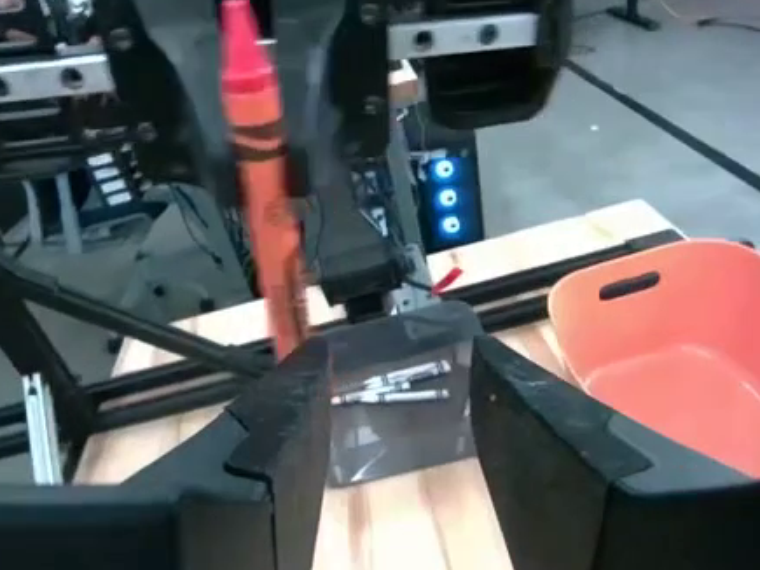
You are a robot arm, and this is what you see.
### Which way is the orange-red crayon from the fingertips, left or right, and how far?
Left 29mm

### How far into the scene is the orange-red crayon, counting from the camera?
Roughly 99mm

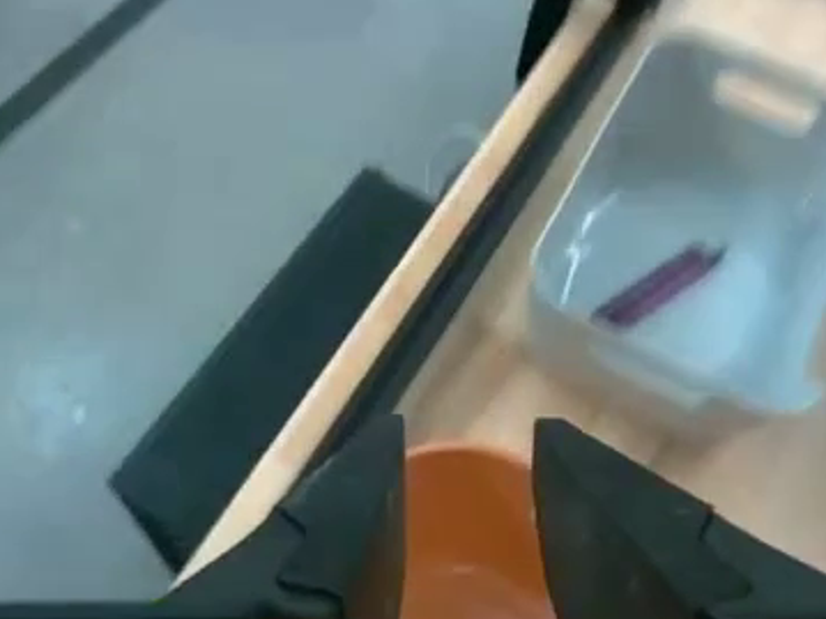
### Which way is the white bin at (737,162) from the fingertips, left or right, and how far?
Right 191mm

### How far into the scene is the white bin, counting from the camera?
Roughly 452mm

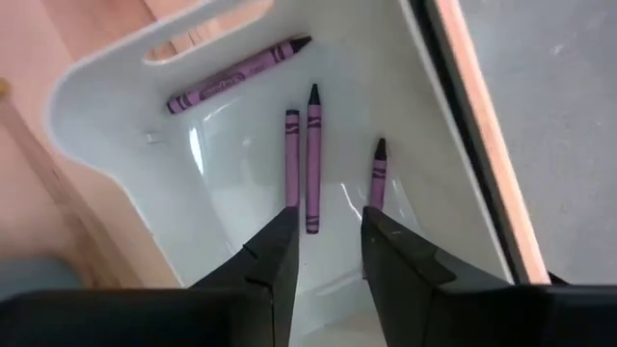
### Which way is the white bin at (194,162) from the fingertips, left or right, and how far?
Left 80mm

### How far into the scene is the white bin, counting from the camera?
Roughly 192mm

